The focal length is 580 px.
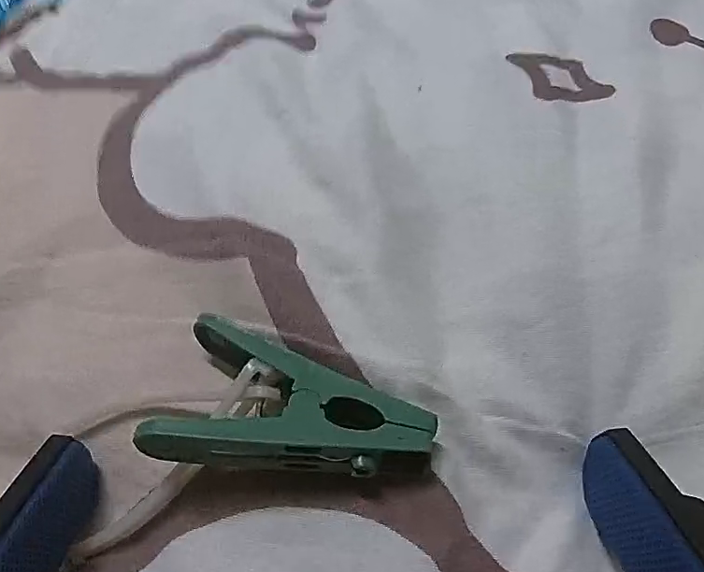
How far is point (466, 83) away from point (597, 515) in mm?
119

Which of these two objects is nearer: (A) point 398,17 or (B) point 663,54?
(B) point 663,54

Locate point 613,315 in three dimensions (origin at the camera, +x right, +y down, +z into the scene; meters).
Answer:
(0.052, 0.006, 0.106)

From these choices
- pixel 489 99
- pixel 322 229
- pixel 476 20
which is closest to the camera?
pixel 322 229

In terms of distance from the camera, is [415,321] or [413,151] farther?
[413,151]

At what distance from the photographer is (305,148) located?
0.147m

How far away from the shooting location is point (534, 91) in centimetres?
14.9

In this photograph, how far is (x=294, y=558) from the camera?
8.7 centimetres

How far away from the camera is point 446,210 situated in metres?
0.129

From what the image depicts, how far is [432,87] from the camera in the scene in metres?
0.156

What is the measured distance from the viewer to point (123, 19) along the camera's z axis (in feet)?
0.760

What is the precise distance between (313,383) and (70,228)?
9.3 centimetres

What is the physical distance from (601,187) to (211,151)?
102 mm

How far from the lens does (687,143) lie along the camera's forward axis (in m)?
0.130

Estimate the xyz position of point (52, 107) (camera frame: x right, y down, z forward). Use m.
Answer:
(-0.116, -0.069, 0.195)

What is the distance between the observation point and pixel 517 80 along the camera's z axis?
15.3cm

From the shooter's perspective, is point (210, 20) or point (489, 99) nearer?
point (489, 99)

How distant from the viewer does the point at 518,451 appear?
9.4 centimetres

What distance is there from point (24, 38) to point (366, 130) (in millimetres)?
232

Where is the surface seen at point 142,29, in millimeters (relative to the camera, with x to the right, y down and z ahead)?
(-90, -110, 219)

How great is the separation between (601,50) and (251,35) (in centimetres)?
12.0

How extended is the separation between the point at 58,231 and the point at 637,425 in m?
0.151

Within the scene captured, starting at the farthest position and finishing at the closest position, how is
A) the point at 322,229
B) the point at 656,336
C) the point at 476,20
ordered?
the point at 476,20
the point at 322,229
the point at 656,336
